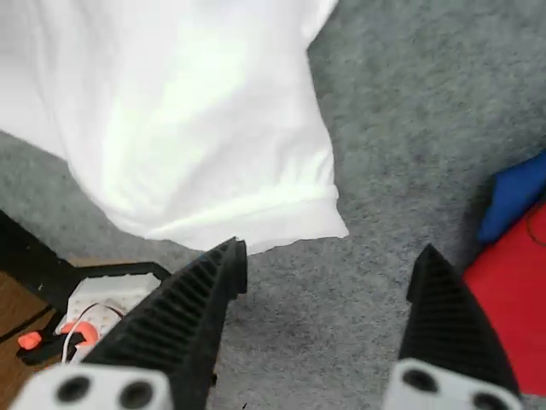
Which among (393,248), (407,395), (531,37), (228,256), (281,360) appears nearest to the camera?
(407,395)

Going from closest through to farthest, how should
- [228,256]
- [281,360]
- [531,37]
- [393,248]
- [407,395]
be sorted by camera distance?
[407,395] → [228,256] → [531,37] → [393,248] → [281,360]

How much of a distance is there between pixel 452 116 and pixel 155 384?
0.552 feet

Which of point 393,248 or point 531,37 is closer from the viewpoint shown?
point 531,37

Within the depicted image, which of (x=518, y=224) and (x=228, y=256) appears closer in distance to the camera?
(x=228, y=256)

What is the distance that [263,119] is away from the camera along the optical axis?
7.14 inches

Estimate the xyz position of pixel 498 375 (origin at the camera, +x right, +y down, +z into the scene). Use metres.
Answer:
(0.045, 0.034, 0.076)

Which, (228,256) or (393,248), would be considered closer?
(228,256)

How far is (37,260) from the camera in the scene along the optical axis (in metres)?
0.247

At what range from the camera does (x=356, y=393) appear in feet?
0.980

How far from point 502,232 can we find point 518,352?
7.0 cm

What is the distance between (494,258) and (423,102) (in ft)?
0.268

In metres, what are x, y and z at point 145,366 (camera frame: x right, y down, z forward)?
(-0.025, 0.033, 0.079)

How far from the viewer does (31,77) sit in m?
0.186

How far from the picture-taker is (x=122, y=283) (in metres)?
0.243

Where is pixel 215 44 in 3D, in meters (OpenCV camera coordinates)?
(-0.023, -0.068, 0.168)

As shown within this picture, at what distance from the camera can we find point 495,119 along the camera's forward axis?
179 mm

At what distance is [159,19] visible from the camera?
0.543 feet

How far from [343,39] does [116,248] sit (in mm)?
176

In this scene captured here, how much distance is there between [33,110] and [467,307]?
0.204m

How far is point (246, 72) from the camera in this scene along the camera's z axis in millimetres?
170

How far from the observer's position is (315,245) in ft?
0.744

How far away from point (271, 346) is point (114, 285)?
11.5cm
